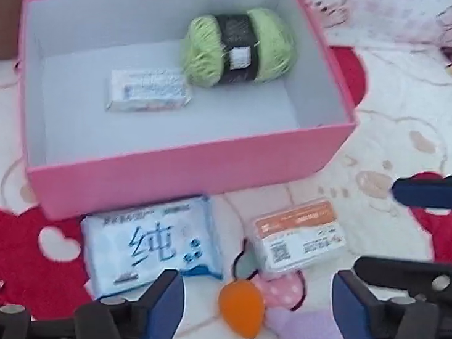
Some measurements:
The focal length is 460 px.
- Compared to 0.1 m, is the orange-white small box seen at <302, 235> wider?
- no
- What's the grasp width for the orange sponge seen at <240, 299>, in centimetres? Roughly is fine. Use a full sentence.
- The real-world width of the orange sponge seen at <240, 299> is close to 5 cm.
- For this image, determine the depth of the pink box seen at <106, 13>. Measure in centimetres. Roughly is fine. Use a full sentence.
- The distance between the lens and the pink box seen at <106, 13> is 47 cm.
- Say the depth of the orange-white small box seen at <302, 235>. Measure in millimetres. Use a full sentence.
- The distance from the camera to the orange-white small box seen at <302, 235> is 440 mm.
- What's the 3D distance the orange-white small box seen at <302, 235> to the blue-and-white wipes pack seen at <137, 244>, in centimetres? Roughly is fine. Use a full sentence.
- From the orange-white small box seen at <302, 235> to the blue-and-white wipes pack seen at <137, 244> it is 16 cm.
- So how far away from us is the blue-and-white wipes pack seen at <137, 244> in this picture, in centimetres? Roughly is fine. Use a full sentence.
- The camera sees the blue-and-white wipes pack seen at <137, 244> at a depth of 42 cm.
